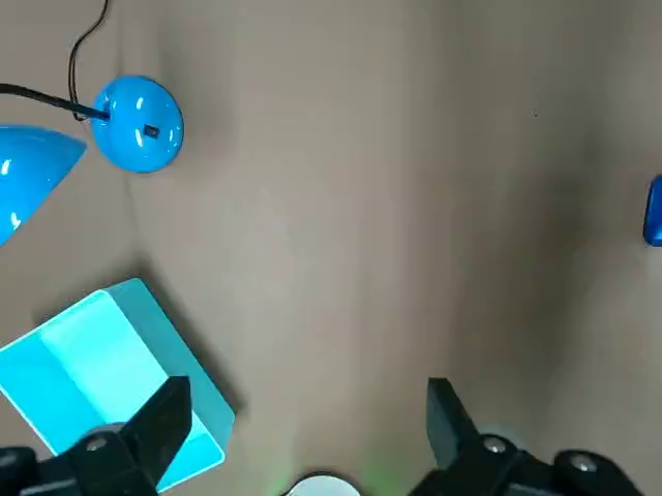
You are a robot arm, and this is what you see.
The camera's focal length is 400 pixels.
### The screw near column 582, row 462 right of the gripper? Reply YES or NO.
YES

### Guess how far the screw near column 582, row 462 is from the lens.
3.5 inches

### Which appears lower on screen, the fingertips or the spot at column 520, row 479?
the spot at column 520, row 479

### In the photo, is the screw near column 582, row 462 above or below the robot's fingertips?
below

